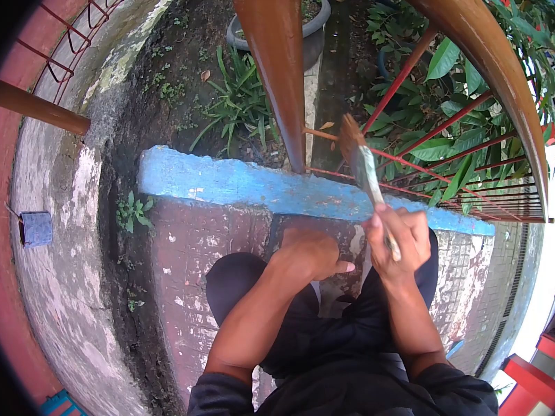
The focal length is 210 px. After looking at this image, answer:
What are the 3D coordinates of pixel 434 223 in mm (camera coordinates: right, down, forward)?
(842, 87, 920)

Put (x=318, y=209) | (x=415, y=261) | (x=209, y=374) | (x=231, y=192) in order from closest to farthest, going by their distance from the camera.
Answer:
(x=415, y=261) → (x=209, y=374) → (x=231, y=192) → (x=318, y=209)

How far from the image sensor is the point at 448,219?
961 millimetres

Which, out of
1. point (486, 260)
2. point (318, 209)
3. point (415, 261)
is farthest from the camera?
point (486, 260)

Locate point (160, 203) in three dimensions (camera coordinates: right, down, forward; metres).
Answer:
(-0.352, -0.013, 0.572)

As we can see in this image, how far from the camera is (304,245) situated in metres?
0.278

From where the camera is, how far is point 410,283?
0.289 meters

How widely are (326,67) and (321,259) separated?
143.6 cm

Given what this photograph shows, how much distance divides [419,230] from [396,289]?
0.411ft

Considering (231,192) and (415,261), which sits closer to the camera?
(415,261)

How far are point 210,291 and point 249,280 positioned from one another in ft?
0.274

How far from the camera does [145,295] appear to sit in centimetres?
52.3

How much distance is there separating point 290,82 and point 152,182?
1.581 feet

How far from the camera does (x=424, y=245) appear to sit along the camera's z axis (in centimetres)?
21.9

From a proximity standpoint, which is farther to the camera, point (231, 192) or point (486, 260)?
point (486, 260)

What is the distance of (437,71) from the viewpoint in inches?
8.20

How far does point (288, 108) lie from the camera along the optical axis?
246 mm

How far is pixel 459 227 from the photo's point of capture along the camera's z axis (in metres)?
1.026

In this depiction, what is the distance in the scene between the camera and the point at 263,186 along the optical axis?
23.81 inches

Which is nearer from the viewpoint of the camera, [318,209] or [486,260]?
[318,209]

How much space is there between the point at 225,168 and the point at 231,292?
339 mm

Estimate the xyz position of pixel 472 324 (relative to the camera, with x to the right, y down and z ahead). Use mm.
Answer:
(2365, 1488, 1483)

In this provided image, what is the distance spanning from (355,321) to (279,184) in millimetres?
418
